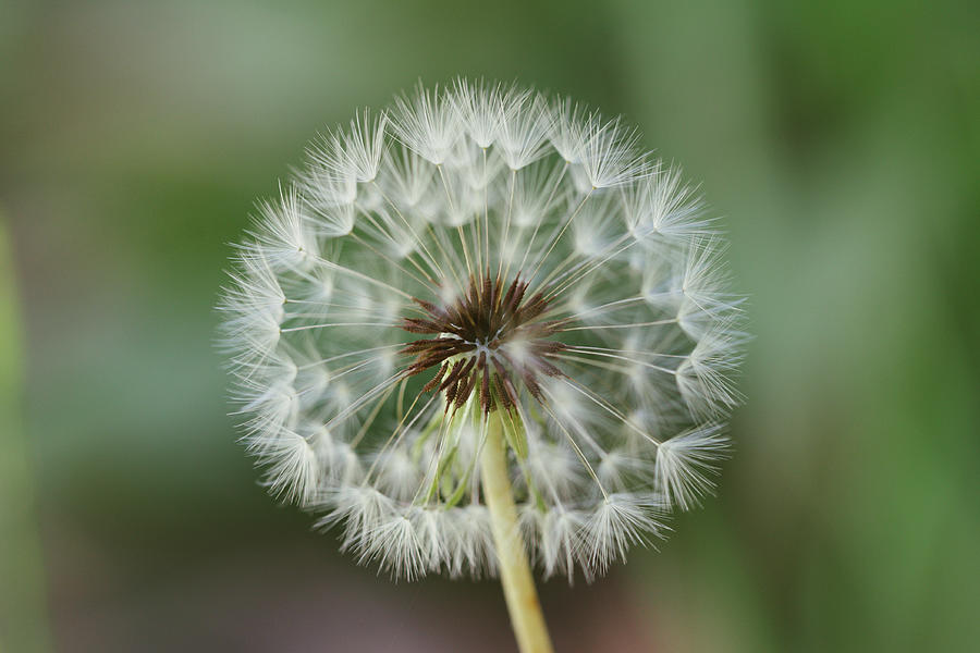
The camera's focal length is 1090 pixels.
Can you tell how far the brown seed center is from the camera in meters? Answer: The brown seed center is at a depth of 0.094 meters.
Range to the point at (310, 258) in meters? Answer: Measured from the camera, the point at (310, 258) is 0.105 meters away.
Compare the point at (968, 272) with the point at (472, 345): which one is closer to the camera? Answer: Checking the point at (968, 272) against the point at (472, 345), the one with less depth is the point at (472, 345).
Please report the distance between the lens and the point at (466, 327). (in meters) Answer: From the viewpoint of this photo, the point at (466, 327) is 0.094 meters away.
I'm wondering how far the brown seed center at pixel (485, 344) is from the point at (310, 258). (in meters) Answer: A string stretched from the point at (310, 258) to the brown seed center at pixel (485, 344) would measure 0.022 meters.
